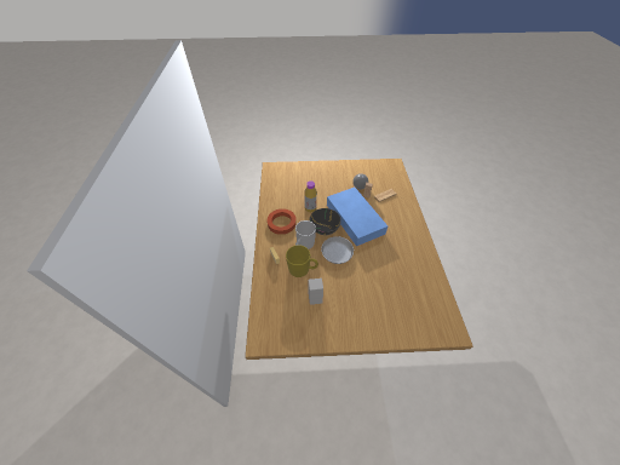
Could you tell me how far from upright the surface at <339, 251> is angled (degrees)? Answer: 90
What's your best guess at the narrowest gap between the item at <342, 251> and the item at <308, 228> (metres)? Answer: 0.03
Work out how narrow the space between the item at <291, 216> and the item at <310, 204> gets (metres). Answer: 0.06
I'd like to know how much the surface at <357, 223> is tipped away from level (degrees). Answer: 1
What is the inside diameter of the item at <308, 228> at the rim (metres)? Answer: 0.07
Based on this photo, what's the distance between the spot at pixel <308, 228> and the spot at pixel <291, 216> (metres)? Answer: 0.11
